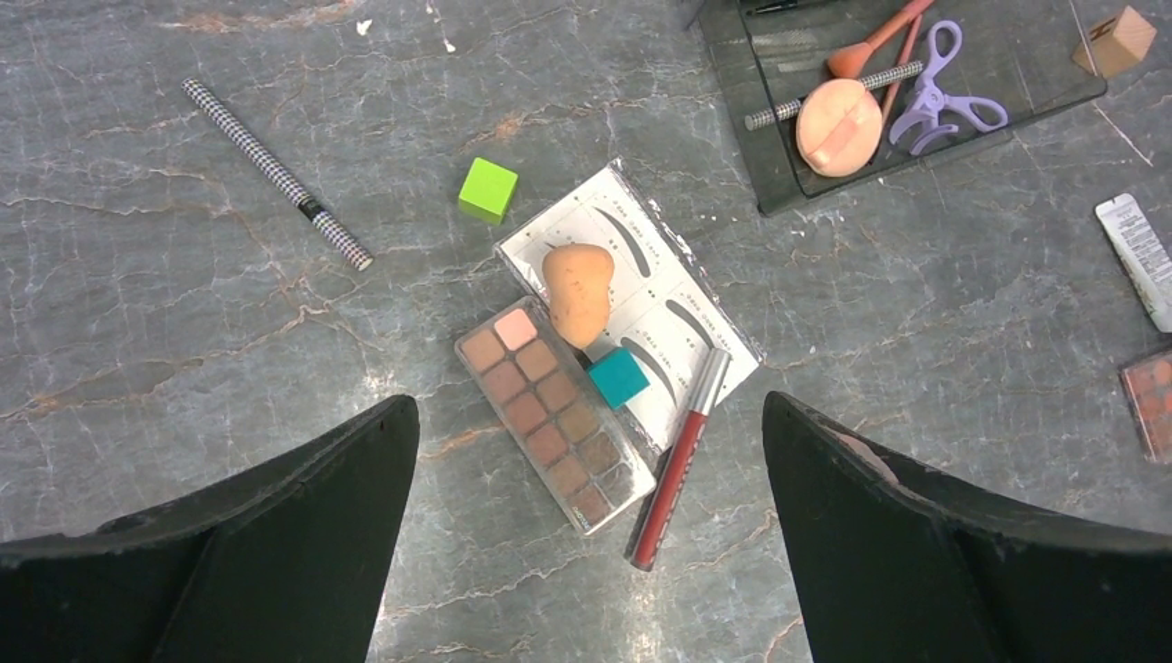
Input: In a vertically flipped version of this photo, is the checkered pencil @ (277,173) on the left or right?
Output: left
Input: After the brown eyeshadow palette @ (553,415) and the checkered pencil @ (277,173) trade places, the checkered pencil @ (277,173) ends up on which side of where it started in the image, left or right?
Output: right
Input: In standard image pixel coordinates, would the check x(the red lip pencil @ (677,463)) > x(the green cube @ (487,188)) pass?
Output: yes
